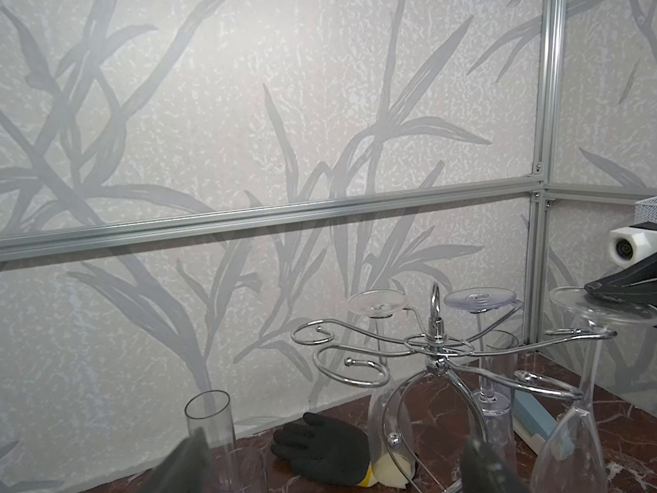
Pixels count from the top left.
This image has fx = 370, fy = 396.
Q: The black glove near <324, 448> — how wide is it in reality? A rough figure will do.
A: The black glove near <324, 448>: about 11 centimetres.
Q: real length of the black glove near <324, 448>? A rough figure will do.
A: Roughly 18 centimetres.
Q: Say the depth of the black glove near <324, 448>. A rough figure will do.
A: Close to 61 centimetres.
